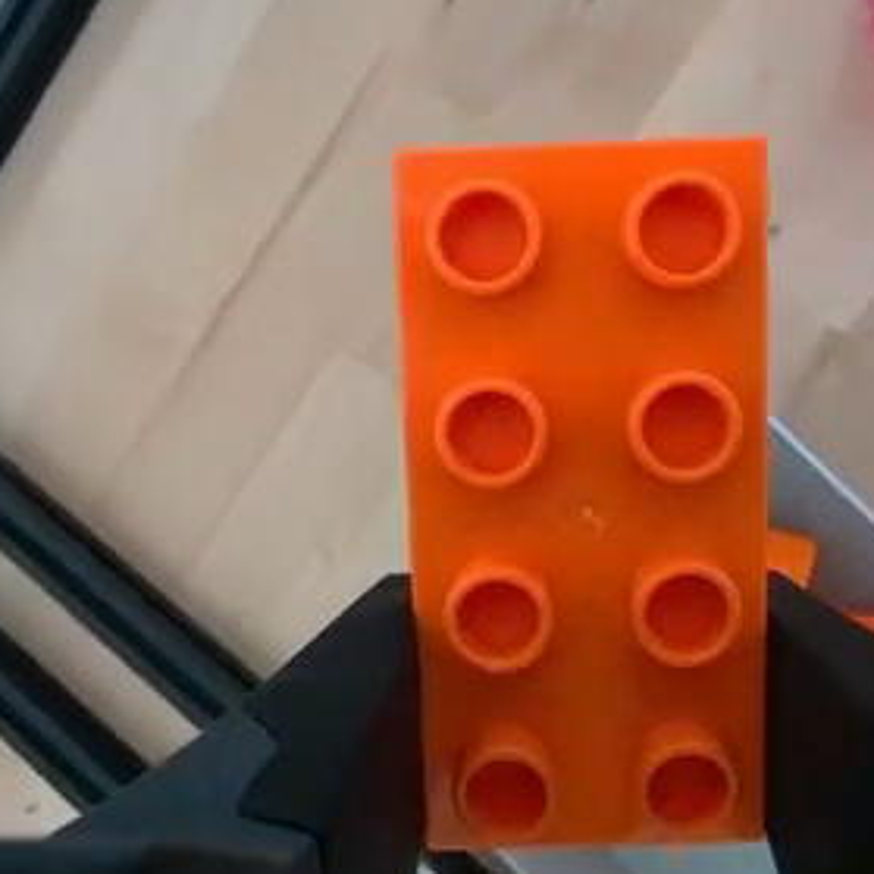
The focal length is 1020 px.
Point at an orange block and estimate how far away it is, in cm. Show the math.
Pixel: (577, 245)
Edge pixels: (579, 147), (600, 845)
Span in the image = sqrt((600 - 579)**2 + (845 - 147)**2) = 698 px
Actual span ~ 6.3 cm
Distance from the camera = focal length * actual span / span in the image = 1020 * 6.3 / 698 = 9.2 cm
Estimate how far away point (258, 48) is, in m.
0.369
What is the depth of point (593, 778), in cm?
9.3
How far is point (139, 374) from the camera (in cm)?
38.0
